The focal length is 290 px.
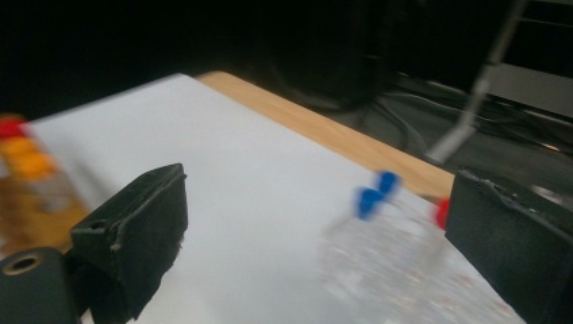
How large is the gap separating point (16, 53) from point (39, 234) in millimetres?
974

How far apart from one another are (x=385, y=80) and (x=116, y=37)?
1.385 m

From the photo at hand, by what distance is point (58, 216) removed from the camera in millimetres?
222

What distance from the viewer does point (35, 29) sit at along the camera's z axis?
874 millimetres

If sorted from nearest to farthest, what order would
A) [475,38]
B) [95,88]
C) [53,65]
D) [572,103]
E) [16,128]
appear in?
[16,128], [53,65], [95,88], [572,103], [475,38]

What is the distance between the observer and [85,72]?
1.032m

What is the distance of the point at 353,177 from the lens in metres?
0.385

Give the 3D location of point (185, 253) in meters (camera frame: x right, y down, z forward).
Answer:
(-0.101, 0.093, 0.296)

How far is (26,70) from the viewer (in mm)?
896

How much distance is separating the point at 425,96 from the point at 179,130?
1808 millimetres

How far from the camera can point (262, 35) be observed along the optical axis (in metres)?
1.530

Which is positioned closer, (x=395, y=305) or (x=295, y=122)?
(x=395, y=305)

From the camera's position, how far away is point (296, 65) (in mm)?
1573

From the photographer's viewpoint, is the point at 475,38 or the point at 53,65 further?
the point at 475,38

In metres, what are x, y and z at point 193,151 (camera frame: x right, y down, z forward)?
(-0.134, -0.014, 0.427)

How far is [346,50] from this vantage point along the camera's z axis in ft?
4.703

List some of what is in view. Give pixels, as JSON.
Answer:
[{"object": "blurred clear rack", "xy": [384, 269]}]

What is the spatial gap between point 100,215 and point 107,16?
1248mm
